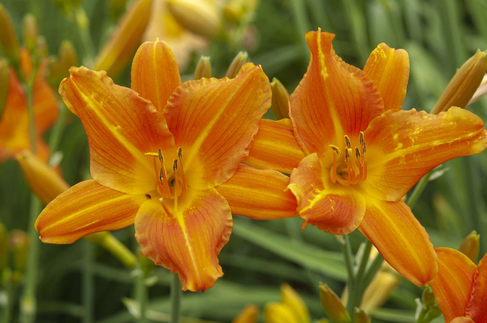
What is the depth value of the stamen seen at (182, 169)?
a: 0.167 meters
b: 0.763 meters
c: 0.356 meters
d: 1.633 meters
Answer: c
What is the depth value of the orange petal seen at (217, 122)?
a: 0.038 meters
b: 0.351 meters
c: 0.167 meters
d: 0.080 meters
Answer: b
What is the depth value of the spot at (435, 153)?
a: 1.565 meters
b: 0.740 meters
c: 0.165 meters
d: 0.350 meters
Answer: d
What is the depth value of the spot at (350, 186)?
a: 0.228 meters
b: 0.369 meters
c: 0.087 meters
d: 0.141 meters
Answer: b
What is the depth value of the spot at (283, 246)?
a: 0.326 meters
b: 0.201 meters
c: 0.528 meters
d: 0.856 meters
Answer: c
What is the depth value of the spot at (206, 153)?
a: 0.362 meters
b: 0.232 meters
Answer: a
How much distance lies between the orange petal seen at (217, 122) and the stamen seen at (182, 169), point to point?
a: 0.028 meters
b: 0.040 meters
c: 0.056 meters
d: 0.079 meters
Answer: a
